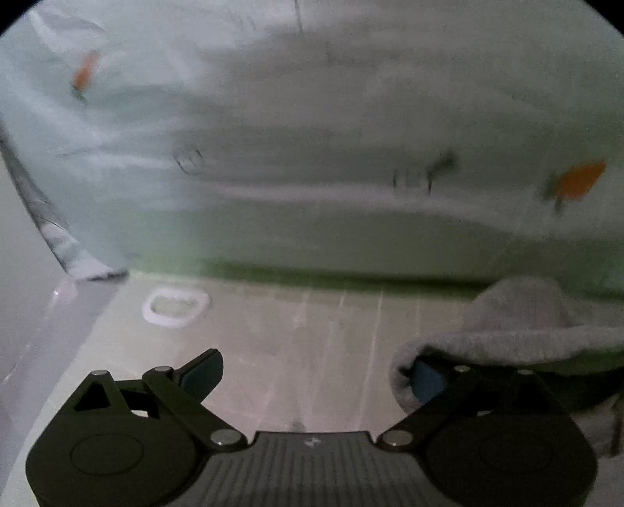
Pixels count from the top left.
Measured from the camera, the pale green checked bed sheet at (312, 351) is 26 centimetres away.
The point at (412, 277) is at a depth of 28 centimetres.
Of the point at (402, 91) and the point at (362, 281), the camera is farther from the point at (362, 281).
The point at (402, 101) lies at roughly 17 centimetres from the camera.
